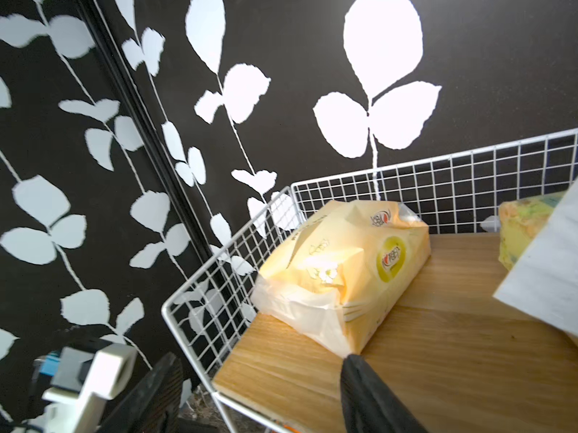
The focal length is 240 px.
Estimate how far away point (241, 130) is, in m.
0.43
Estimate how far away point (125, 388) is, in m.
0.60
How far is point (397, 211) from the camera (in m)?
0.20
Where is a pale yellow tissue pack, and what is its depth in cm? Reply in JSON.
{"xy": [337, 274], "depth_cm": 15.7}
